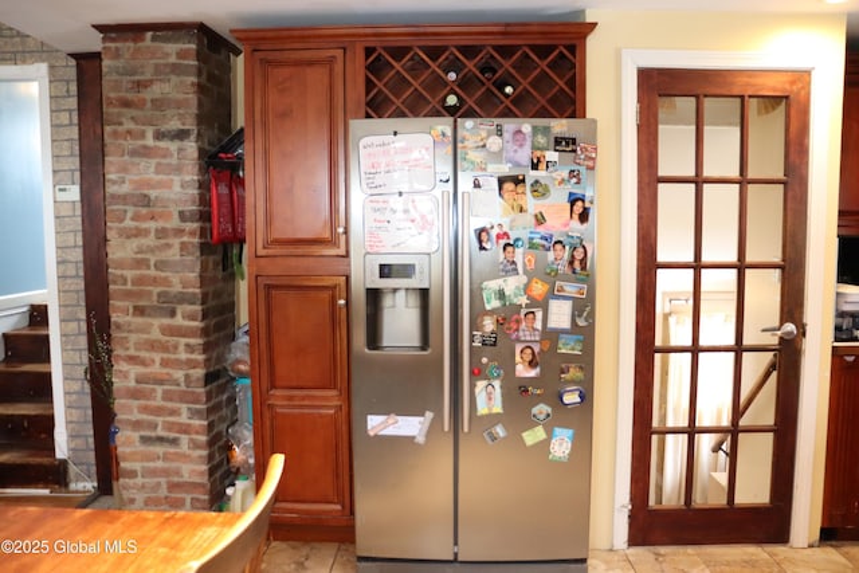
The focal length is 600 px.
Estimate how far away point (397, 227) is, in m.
2.31
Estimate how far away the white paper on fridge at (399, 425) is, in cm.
237.7
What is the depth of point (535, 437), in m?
2.36
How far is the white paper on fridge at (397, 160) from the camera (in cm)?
229.1
